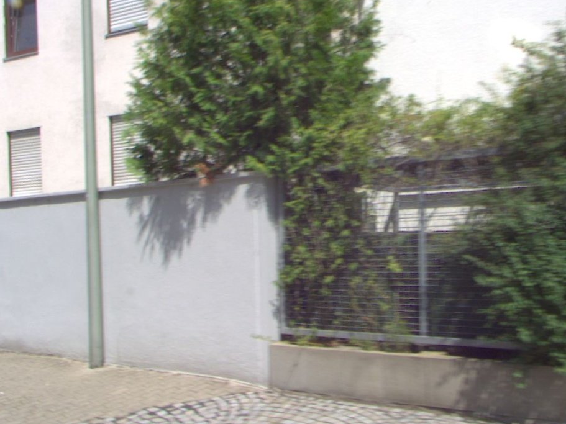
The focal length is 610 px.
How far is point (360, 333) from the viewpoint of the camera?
5710 millimetres

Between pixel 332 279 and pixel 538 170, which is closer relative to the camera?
pixel 538 170

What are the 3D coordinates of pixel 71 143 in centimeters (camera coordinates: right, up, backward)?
(-388, 119, -1159)

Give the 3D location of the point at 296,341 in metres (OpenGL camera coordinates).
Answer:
(0.14, -1.23, -5.95)

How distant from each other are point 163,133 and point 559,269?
13.3 feet

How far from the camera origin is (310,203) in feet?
19.2

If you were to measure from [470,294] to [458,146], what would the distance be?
1.22 metres

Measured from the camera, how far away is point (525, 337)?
4.18m

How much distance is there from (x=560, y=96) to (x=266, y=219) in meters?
2.80

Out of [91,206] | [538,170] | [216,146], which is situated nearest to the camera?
[538,170]

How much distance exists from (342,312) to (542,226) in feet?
7.45

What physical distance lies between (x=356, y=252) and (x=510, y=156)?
1781mm

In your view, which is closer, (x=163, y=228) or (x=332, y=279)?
(x=332, y=279)

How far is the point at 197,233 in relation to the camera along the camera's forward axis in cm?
638

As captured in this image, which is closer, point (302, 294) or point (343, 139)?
point (343, 139)

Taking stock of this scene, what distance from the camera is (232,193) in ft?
20.1

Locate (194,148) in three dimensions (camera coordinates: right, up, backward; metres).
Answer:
(-0.90, 0.62, -6.36)

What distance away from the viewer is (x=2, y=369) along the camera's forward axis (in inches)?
283

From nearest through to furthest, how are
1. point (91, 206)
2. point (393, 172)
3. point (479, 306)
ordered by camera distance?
1. point (479, 306)
2. point (393, 172)
3. point (91, 206)

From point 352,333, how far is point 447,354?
110cm

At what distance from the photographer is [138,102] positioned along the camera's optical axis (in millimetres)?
6278

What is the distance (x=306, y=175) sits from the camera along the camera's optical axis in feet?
19.1

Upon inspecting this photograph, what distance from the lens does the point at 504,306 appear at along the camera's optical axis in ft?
14.6
